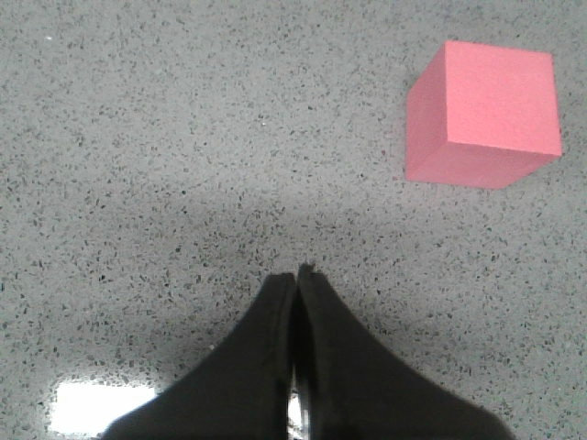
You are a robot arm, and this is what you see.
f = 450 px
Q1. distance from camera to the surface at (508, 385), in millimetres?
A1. ~245 millimetres.

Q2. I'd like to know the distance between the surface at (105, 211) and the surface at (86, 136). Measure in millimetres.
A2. ~46 millimetres.

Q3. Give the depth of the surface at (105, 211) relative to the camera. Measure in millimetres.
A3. ~247 millimetres.

